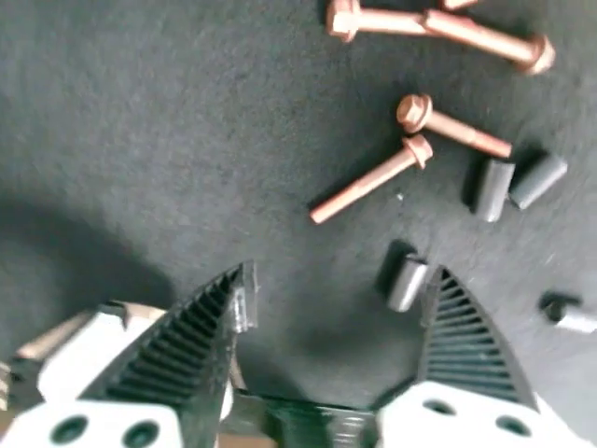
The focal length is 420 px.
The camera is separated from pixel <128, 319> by 0.252 meters.
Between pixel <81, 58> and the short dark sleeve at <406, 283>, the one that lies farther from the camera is the short dark sleeve at <406, 283>.
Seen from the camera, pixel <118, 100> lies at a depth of 0.214 meters.
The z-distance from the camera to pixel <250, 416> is 0.288 meters.
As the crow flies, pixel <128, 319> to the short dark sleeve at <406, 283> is 0.167 meters.
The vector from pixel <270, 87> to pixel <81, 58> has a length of 0.092 meters.
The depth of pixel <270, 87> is 0.215 meters.
